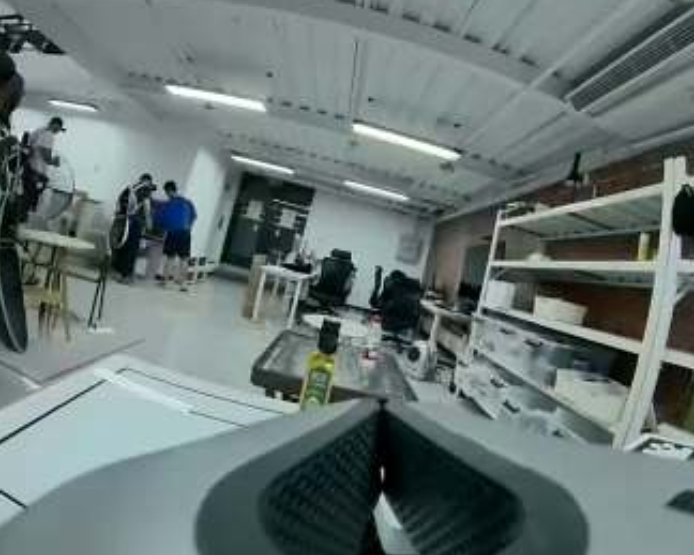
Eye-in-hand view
If I'm looking through this camera, how far away is the spot at pixel (375, 292)?
5.16 metres
Check whether the distance from the camera to the spot at pixel (652, 339) exceeds 2.7 metres. Return a boolean.
false
Estimate the camera's range to the spot at pixel (343, 391).
1.13 metres
The spot at pixel (230, 211) is it farther from camera than the spot at pixel (660, 391)? Return a boolean.
true
distance camera the spot at pixel (523, 18)
1.56 metres
